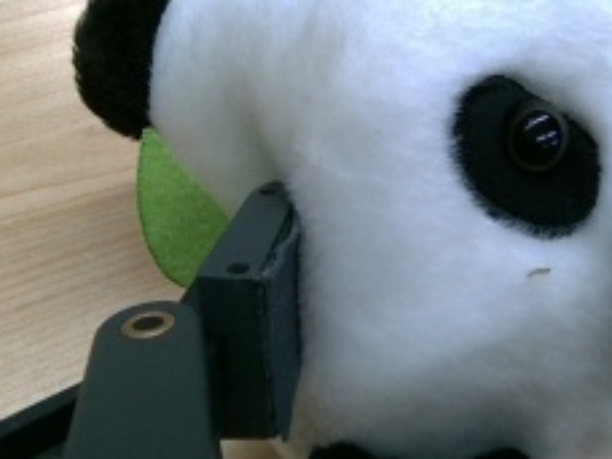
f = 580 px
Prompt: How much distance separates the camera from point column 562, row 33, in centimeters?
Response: 8.4 cm

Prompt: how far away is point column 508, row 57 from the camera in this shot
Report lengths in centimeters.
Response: 8.3 cm

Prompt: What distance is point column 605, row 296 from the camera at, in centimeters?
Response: 7.9 cm

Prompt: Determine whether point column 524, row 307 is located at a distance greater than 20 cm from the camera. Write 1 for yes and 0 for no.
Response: 0

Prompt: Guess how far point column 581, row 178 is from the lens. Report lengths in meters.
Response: 0.077 m

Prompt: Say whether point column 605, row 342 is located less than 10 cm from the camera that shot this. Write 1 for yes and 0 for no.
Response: 1

